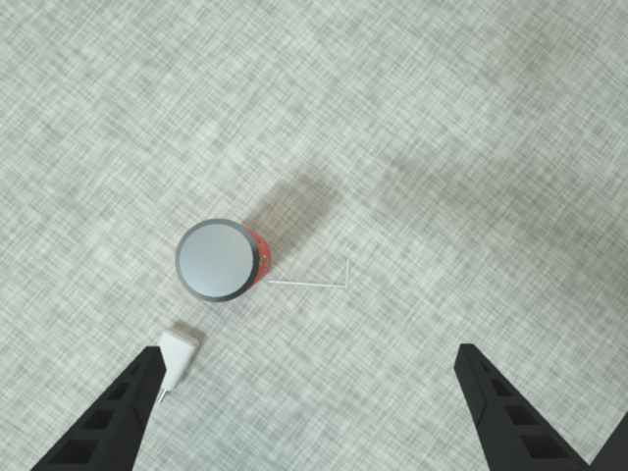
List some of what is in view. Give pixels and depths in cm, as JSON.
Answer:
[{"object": "plug", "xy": [175, 357], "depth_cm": 35.0}, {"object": "can", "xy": [221, 260], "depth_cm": 24.3}, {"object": "hex key", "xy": [315, 284], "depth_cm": 37.6}]

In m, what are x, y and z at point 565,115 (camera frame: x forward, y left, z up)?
(0.401, -0.257, 0.123)

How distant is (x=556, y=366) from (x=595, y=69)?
306 millimetres

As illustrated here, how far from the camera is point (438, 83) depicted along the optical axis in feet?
1.296

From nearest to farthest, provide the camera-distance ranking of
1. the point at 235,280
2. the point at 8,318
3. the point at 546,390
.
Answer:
the point at 235,280 → the point at 8,318 → the point at 546,390

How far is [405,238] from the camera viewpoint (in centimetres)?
38.6

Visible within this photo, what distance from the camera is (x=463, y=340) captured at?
384 mm

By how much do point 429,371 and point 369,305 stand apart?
86 mm

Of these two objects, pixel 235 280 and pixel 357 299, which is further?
pixel 357 299

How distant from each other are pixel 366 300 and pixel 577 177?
0.819ft

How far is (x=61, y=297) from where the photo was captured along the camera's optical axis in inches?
14.39

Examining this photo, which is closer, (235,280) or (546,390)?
(235,280)

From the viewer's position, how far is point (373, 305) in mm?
381

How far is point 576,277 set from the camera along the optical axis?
1.289 feet

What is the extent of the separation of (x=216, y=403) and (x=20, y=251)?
23.2 cm

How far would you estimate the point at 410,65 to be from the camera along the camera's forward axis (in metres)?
0.394

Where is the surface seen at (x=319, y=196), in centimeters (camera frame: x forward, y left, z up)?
(38.3, -0.5, 3.8)

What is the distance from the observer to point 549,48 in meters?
0.403
